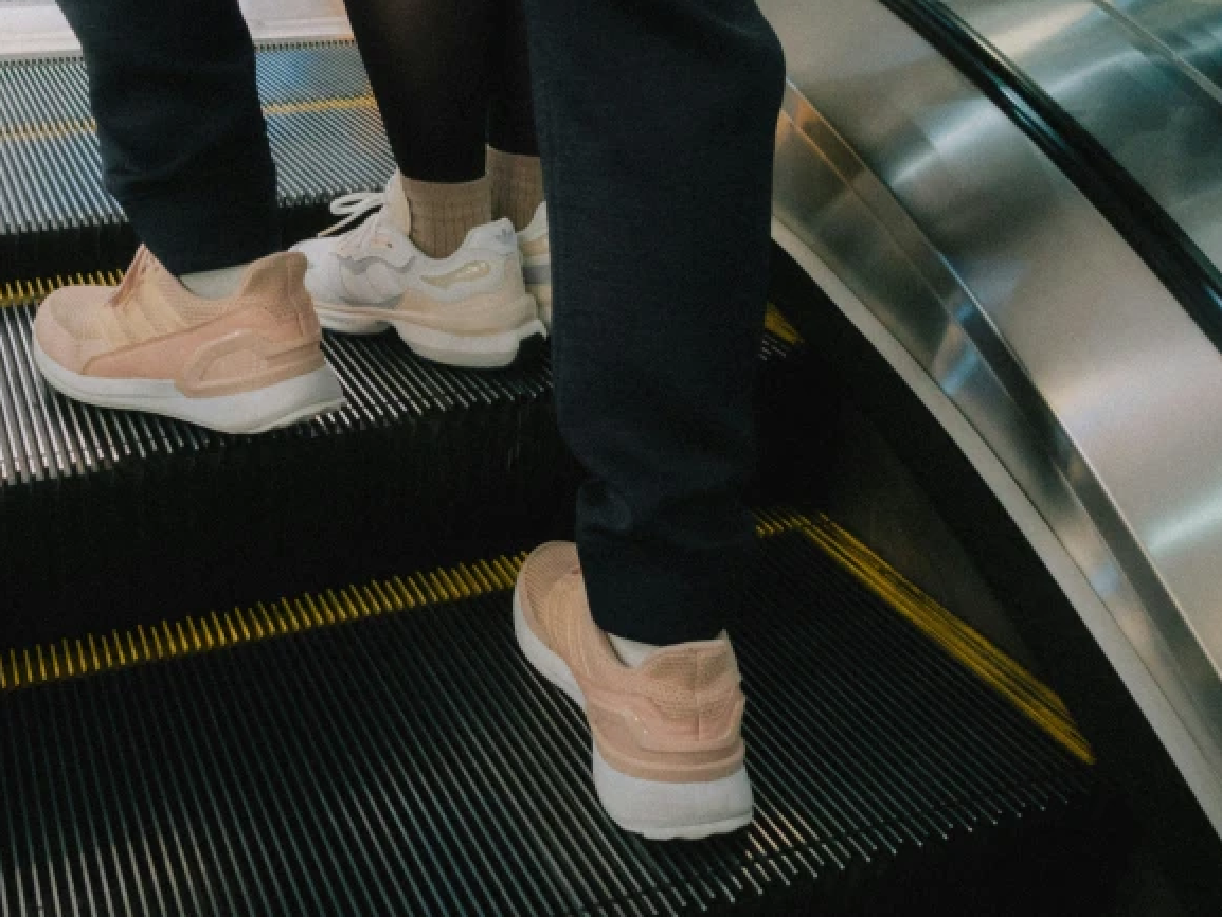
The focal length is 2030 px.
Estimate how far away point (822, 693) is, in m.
1.59
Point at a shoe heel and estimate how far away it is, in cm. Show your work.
Pixel: (672, 803)
Opposite edges: (598, 795), (752, 812)
Apparent size = sqrt((752 - 598)^2 + (812 - 795)^2) = 155 px
True size: about 10.7 cm
Depth = focal length * true size / apparent size = 2030 * 10.7 / 155 = 140.1 cm
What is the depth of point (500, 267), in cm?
166.2
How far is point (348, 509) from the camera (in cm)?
166.3
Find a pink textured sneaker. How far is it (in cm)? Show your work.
Pixel: (191, 348)
Opposite edges: (34, 335), (325, 358)
Apparent size = sqrt((325 - 34)^2 + (358 - 335)^2) = 292 px
True size: about 22.4 cm
Depth = focal length * true size / apparent size = 2030 * 22.4 / 292 = 155.7 cm
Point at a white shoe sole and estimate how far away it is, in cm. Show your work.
Pixel: (206, 407)
Opposite edges: (45, 380), (339, 407)
Apparent size = sqrt((339 - 45)^2 + (407 - 380)^2) = 295 px
True size: about 22.9 cm
Depth = focal length * true size / apparent size = 2030 * 22.9 / 295 = 157.6 cm
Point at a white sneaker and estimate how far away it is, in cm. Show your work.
Pixel: (420, 284)
Opposite edges: (301, 242), (543, 327)
Apparent size = sqrt((543 - 301)^2 + (327 - 242)^2) = 256 px
True size: about 21.4 cm
Depth = focal length * true size / apparent size = 2030 * 21.4 / 256 = 169.7 cm
